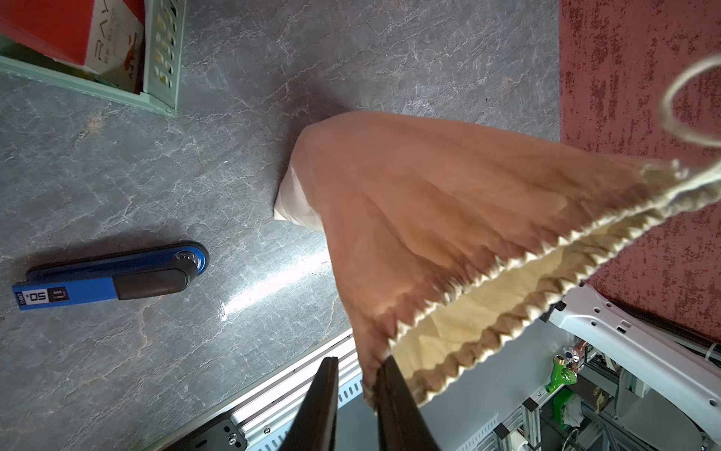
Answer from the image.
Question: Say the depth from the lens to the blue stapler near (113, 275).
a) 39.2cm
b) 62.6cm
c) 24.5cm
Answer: c) 24.5cm

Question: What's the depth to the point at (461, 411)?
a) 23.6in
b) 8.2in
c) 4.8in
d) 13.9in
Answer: a) 23.6in

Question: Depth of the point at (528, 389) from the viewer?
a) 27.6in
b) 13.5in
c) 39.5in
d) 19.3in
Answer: a) 27.6in

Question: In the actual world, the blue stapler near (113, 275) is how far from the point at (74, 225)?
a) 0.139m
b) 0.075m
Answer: b) 0.075m

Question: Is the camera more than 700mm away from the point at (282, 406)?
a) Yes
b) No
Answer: b) No

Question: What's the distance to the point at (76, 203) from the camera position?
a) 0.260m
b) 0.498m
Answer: a) 0.260m

